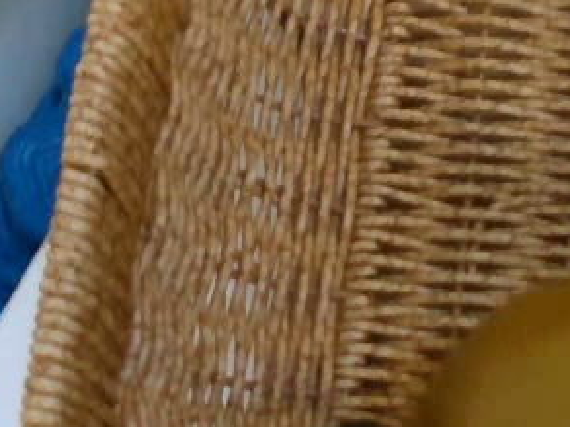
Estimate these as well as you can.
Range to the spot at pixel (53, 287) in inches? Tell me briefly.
Around 7.9 in.
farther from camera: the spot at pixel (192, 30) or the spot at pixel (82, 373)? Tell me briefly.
the spot at pixel (192, 30)
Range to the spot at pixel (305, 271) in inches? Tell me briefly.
Roughly 9.9 in from the viewpoint.
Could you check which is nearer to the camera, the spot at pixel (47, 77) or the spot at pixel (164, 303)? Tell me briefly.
It looks like the spot at pixel (164, 303) is nearer.
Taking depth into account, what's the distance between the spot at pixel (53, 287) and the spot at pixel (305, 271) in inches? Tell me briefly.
Somewhere around 2.6 in.
